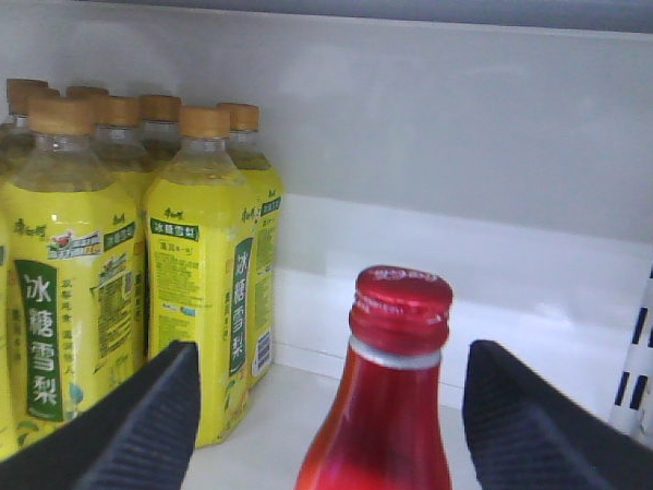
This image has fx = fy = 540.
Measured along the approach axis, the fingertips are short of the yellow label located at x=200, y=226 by 19.0 centimeters.
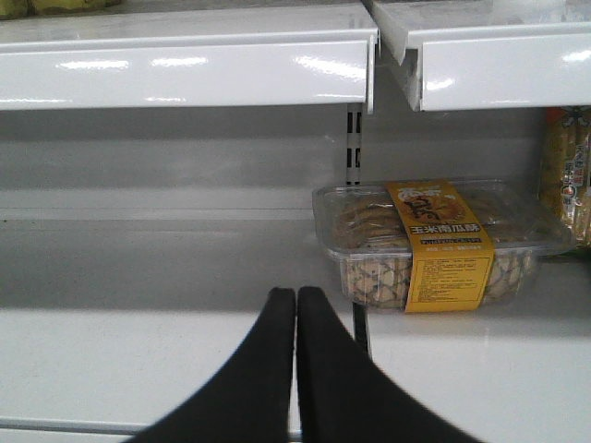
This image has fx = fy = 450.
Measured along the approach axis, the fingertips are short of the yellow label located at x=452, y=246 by 26.2 centimeters.
